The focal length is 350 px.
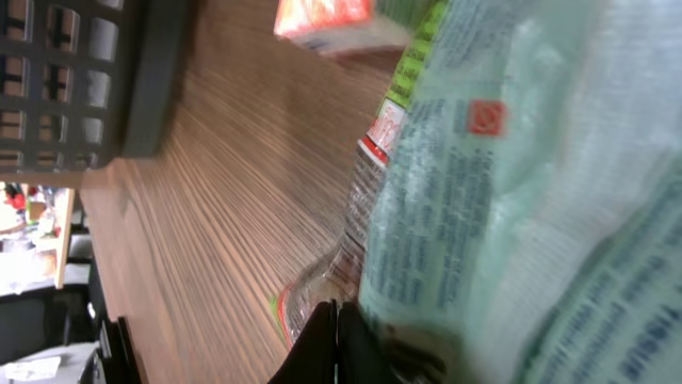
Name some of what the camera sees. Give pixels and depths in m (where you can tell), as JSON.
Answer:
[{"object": "dark wire basket", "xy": [74, 74]}, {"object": "packet", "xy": [512, 192], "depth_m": 0.070}]

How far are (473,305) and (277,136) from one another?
0.417 feet

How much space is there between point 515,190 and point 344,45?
2.95 inches

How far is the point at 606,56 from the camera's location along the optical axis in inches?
2.41

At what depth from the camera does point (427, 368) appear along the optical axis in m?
0.076

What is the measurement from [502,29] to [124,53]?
274 millimetres

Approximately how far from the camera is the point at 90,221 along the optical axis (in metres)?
0.562

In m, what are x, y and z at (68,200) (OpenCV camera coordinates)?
(-1.328, 0.044, 1.691)

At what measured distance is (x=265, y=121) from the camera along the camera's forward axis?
0.594 feet

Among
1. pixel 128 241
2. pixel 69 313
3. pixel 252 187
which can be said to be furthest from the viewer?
pixel 69 313

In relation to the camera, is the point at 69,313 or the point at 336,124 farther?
the point at 69,313

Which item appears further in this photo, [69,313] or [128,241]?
[69,313]

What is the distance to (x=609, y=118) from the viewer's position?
6.1 centimetres

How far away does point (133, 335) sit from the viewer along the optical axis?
0.353 meters

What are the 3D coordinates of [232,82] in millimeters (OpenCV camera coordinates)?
(-64, -66, 211)

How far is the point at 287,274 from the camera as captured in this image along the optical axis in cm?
16.2

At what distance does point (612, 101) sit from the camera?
0.199 ft

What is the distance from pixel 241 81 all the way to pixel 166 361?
0.231 meters
